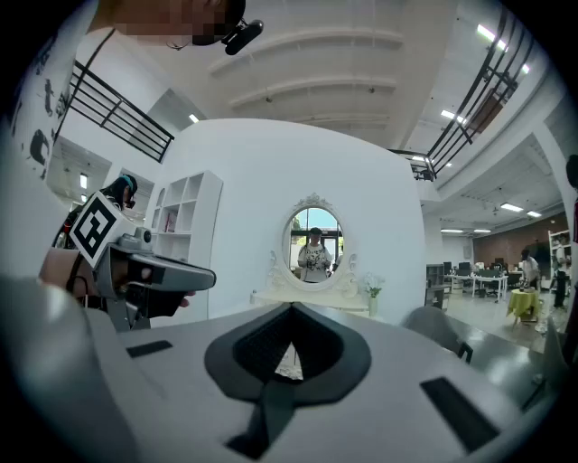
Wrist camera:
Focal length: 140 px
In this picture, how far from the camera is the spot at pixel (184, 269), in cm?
13.3 cm.
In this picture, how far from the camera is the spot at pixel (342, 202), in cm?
101.0 cm.
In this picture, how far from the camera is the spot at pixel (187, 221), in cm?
120.8 cm.
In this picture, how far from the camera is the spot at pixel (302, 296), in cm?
92.4 cm.
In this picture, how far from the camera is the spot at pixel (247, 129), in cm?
149.5 cm.
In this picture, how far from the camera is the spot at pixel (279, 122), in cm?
140.2 cm.
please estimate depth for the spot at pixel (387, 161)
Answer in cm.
100.5 cm.
